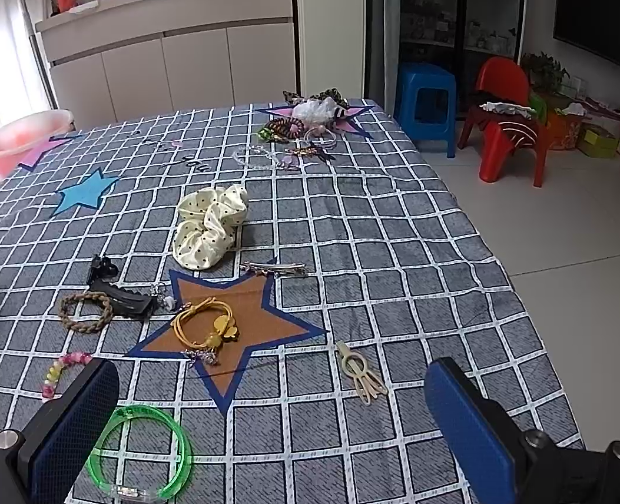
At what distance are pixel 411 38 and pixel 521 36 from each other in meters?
0.766

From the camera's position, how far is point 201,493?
191 mm

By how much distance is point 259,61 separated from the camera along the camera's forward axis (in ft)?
4.730

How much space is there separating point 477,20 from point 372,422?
7.248 ft

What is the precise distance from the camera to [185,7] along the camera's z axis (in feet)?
3.955

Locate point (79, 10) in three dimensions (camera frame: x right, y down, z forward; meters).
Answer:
(-0.954, -1.061, 1.062)

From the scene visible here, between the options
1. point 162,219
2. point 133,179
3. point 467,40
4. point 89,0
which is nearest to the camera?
point 162,219

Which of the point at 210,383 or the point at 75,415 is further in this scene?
the point at 210,383

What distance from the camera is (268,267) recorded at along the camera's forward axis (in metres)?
0.344

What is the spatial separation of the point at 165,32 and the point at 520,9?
6.533ft

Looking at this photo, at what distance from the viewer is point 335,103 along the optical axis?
1.854ft

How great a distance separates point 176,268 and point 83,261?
0.119m

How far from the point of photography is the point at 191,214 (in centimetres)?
36.2

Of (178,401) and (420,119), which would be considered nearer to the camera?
(178,401)

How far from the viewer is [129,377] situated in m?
0.251

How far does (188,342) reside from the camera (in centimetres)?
27.2

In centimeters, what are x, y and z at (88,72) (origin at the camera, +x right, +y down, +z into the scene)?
(-98.5, -83.7, 127.3)

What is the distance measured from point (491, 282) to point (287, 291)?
205 millimetres

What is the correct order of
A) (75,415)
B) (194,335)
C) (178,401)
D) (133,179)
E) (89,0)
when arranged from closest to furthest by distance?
(75,415) → (178,401) → (194,335) → (133,179) → (89,0)

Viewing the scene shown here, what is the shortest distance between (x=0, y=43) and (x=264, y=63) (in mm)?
1177

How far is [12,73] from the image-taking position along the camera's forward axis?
98.3 centimetres

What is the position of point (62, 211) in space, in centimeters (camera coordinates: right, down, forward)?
(-34.9, -6.0, 42.6)

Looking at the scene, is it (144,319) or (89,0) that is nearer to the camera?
(144,319)
